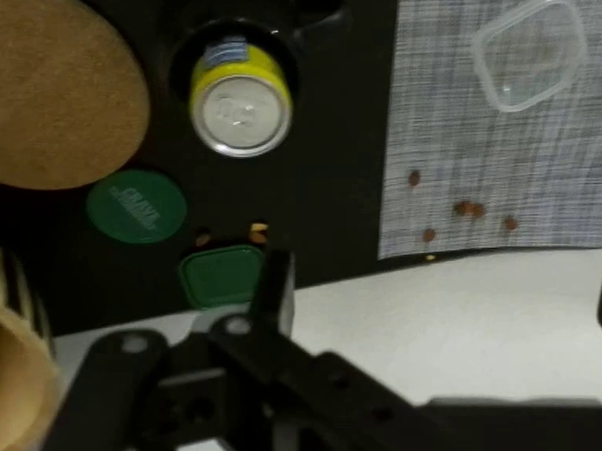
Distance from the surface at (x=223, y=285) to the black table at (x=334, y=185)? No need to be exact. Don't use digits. seventeen centimetres
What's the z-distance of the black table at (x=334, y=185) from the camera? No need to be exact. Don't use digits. fifty-eight centimetres
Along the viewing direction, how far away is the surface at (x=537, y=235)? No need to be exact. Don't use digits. sixty-six centimetres
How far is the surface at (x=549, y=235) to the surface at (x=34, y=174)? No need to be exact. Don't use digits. fifty-five centimetres
